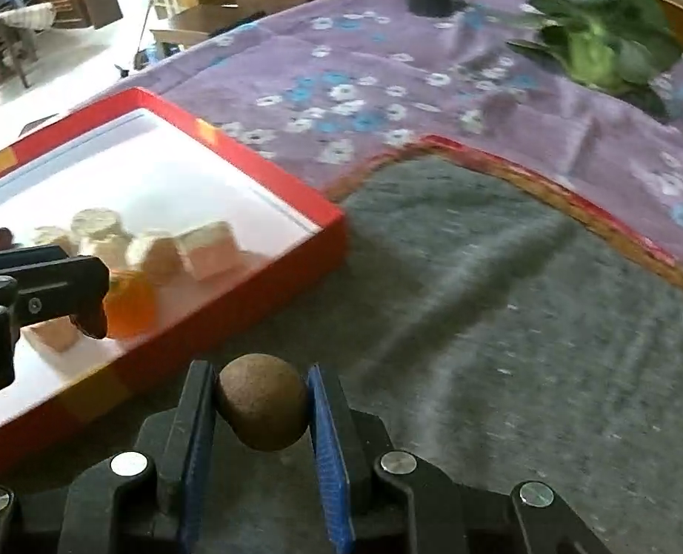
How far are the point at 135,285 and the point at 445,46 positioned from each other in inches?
15.03

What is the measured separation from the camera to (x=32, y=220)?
0.252 metres

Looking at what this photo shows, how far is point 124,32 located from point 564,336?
11.442ft

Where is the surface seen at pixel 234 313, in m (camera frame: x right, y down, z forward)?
(-0.044, 0.016, 0.187)

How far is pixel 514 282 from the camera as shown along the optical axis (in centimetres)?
21.7

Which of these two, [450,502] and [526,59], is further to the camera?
[526,59]

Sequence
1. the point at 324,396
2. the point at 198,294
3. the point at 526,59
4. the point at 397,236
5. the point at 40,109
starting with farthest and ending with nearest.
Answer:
the point at 40,109 → the point at 526,59 → the point at 397,236 → the point at 198,294 → the point at 324,396

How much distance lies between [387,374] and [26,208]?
0.264 m

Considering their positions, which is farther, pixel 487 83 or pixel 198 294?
pixel 487 83

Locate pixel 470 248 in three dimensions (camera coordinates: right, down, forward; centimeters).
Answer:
(6.7, -1.4, 23.0)

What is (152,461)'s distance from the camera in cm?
7.4

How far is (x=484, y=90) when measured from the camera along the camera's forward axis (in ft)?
1.136

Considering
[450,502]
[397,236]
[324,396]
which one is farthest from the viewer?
[397,236]

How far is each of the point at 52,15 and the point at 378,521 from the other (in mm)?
3377

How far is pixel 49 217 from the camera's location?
0.255 metres

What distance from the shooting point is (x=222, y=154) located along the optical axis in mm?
279

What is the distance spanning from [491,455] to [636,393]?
0.265 ft

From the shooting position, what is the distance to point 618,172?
27.6 cm

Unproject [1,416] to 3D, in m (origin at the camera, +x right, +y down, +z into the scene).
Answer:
(-0.150, 0.066, 0.158)

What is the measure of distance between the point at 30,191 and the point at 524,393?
341mm

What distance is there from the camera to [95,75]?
2.213 m

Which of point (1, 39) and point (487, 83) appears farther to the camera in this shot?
point (1, 39)

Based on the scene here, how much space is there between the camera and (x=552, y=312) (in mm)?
206
